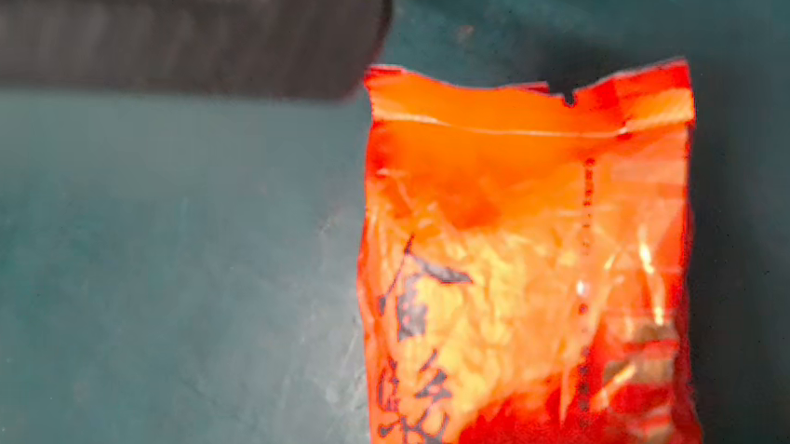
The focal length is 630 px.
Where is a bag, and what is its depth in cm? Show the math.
Position in the image: (521, 264)
Opposite edges: (368, 384), (689, 374)
Apparent span = √((689 - 368)² + (384 - 374)²) = 321 px
Actual span ≈ 4.8 cm
Depth = focal length × actual span / apparent span = 630 × 4.8 / 321 = 9.4 cm
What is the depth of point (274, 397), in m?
0.151
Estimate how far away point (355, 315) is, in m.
0.144
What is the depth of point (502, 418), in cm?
8.9
